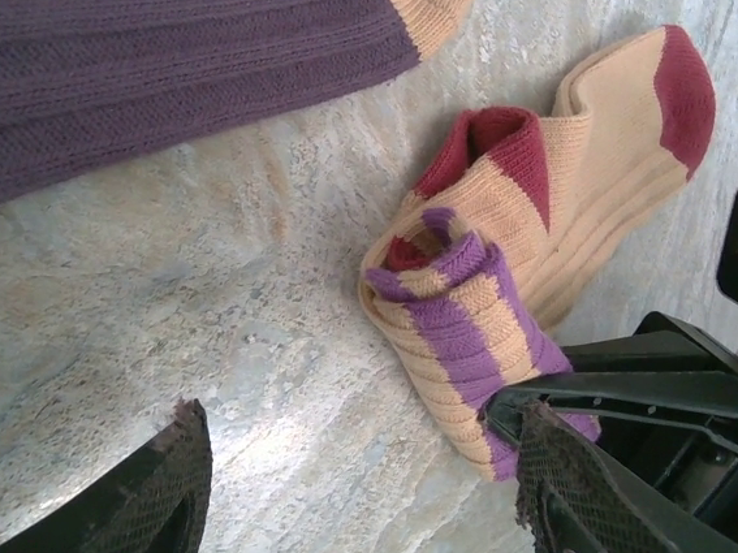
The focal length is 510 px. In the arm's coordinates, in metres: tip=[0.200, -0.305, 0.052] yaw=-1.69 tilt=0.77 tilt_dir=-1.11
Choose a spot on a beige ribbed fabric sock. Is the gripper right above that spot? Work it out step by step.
Beige ribbed fabric sock: at (556, 188)
Where the gripper would land: (252, 378)
Error right in the image: about 0.102 m
Error up in the image: about 0.049 m
Image right, in the arm's axes = (cos(yaw), sin(yaw)) = (cos(-1.69), sin(-1.69)) = (-0.119, -0.993)
Image up, in the arm's axes = (-sin(yaw), cos(yaw)) = (0.993, -0.119)
Move = error right * image right + error up * image up = 0.102 * (-0.119, -0.993) + 0.049 * (0.993, -0.119) = (0.037, -0.107) m
Target = tip + move = (0.200, -0.305) + (0.037, -0.107) = (0.237, -0.412) m
Length of the move = sqrt(0.037^2 + (-0.107)^2) = 0.113 m
Lined up (within 0.02 m)? 0.113 >= 0.02, so no
